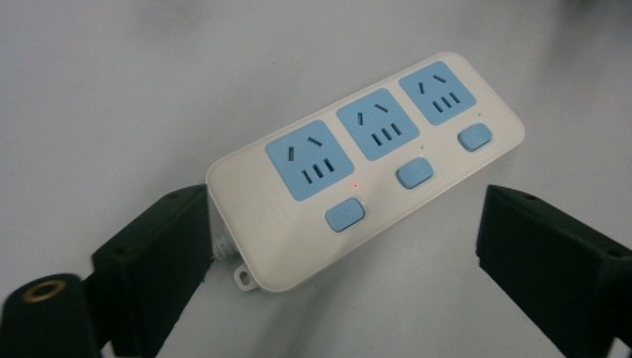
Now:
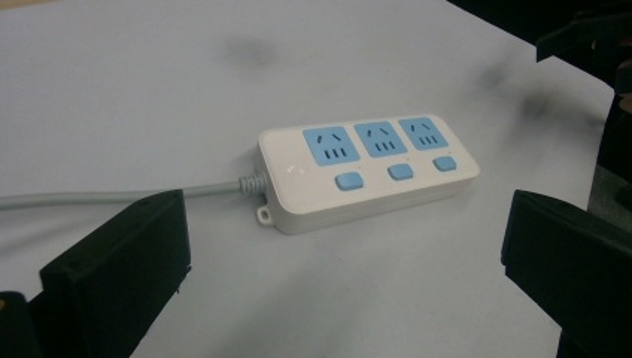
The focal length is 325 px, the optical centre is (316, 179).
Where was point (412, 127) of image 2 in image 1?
[420, 87]
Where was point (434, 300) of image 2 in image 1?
[482, 330]
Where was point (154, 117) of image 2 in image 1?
[66, 165]
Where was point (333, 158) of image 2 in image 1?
[316, 181]
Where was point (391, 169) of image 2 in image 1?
[400, 172]
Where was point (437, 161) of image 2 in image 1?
[464, 136]
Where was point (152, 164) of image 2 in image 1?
[84, 242]
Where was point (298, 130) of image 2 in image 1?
[259, 147]
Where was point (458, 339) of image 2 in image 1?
out of view
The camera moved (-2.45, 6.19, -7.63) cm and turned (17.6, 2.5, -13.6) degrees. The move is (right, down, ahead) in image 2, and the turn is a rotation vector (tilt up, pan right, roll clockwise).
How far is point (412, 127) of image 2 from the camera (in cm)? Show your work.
In image 1: (420, 87)
Lens distortion: small
With the camera's turn undone = (420, 87) rotated by (-17.6, -2.5, 13.6) degrees = (408, 213)
Shift in y = 213 - 127 = 86 px
Pixels from centre = 213 - 179 = 34 px
Depth = (focal length × move down - pixels from centre × move ahead) / shift = (325 × 6.19 - 34 × (-7.63)) / 86 = (2011.75 - (-259.42)) / 86 = 2271.17 / 86 = 26.4 cm
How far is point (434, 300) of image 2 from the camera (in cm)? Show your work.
In image 1: (482, 330)
Lens distortion: small
With the camera's turn undone = (482, 330) rotated by (-17.6, -2.5, 13.6) degrees = (441, 517)
Shift in y = 517 - 300 = 217 px
Pixels from centre = 517 - 179 = 338 px
Depth = (focal length × move down - pixels from centre × move ahead) / shift = (325 × 6.19 - 338 × (-7.63)) / 217 = (2011.75 - (-2578.94)) / 217 = 4590.69 / 217 = 21.2 cm
